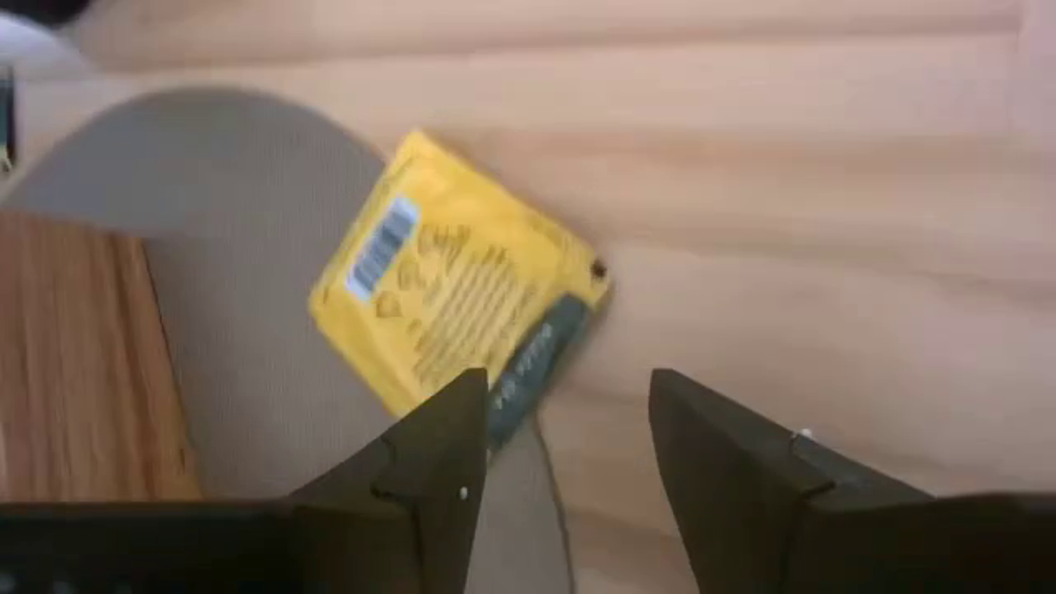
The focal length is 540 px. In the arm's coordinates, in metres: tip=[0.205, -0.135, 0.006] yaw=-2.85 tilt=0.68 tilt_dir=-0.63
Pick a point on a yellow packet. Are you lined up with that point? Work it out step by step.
Yellow packet: at (464, 286)
Spot straight below the gripper: (606, 390)
Gap right in the picture ≈ -0.036 m
Gap up in the picture ≈ 0.026 m
Picture right, in the arm's axes = (cos(yaw), sin(yaw)) = (cos(-2.85), sin(-2.85)) = (-0.958, -0.287)
Picture up, in the arm's axes = (-sin(yaw), cos(yaw)) = (0.287, -0.958)
Move = gap right × picture right + gap up × picture up = -0.036 × (-0.958, -0.287) + 0.026 × (0.287, -0.958) = (0.042, -0.015) m
New position = tip + move = (0.205, -0.135) + (0.042, -0.015) = (0.247, -0.150) m
Length of the move = √(0.042² + (-0.015)²) = 0.045 m
Lined up (within 0.02 m)? 0.045 ≥ 0.02, so no
